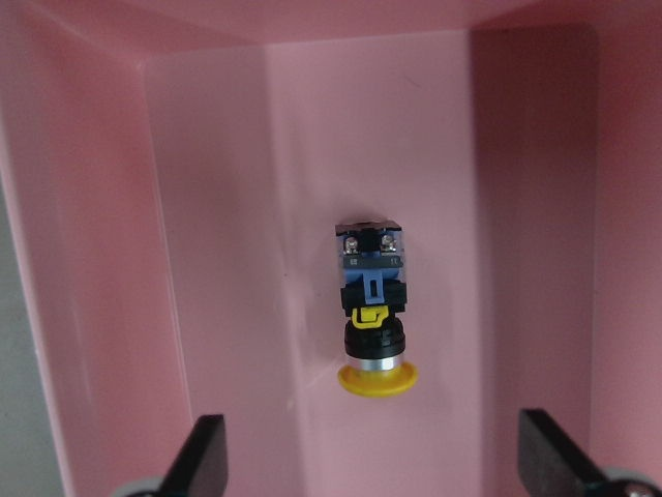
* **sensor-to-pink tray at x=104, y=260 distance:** 194 millimetres
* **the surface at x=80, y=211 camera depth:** 179 millimetres
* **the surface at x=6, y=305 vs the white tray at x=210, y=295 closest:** not visible
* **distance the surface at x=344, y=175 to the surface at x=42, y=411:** 207 millimetres
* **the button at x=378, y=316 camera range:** 212 millimetres
